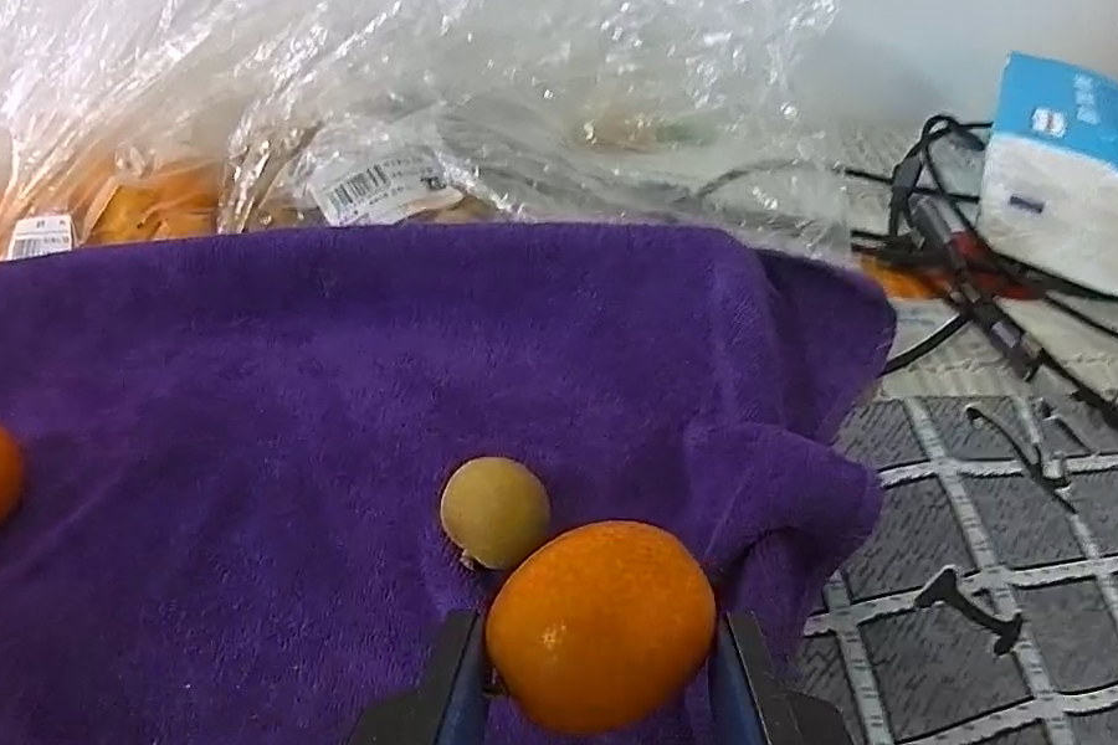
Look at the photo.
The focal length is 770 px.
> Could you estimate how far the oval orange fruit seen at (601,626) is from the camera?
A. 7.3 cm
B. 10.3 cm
B. 10.3 cm
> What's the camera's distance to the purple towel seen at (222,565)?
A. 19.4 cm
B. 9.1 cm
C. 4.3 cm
A. 19.4 cm
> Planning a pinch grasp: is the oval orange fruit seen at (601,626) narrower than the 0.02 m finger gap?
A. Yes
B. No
B. No
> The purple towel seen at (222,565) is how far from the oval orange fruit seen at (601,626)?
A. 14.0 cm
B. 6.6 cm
A. 14.0 cm
